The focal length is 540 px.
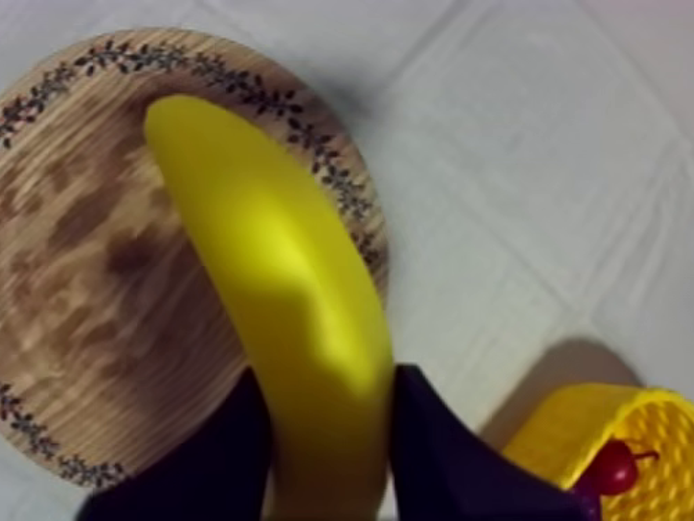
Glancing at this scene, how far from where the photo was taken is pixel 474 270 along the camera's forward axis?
362 mm

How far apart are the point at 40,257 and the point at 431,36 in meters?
0.299

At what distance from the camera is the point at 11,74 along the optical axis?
0.958 ft

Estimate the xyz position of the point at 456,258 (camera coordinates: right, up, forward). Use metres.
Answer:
(0.074, 0.001, 0.358)

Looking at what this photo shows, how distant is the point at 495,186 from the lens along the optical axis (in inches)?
14.28

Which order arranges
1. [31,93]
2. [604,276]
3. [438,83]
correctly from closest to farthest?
[31,93], [438,83], [604,276]

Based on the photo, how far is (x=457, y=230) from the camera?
358mm

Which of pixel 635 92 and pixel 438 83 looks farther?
pixel 635 92

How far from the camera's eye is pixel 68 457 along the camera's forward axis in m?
0.301

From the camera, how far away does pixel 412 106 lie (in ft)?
1.142

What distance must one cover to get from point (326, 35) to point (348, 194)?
11.0 cm

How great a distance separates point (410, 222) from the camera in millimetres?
351

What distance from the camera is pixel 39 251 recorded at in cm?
30.1

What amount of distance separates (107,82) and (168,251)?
0.379 feet

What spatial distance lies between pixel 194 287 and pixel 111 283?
0.176 feet

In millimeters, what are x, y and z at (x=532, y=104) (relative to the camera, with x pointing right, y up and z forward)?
(136, 114, 367)

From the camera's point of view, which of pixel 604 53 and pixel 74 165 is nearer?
pixel 74 165

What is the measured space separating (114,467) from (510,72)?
386 millimetres

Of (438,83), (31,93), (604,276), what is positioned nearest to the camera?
(31,93)

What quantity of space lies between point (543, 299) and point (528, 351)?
39 mm

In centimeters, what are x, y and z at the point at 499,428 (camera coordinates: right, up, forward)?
(11.2, -12.4, 37.1)

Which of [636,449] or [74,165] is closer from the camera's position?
[74,165]

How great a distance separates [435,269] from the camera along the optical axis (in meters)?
0.355
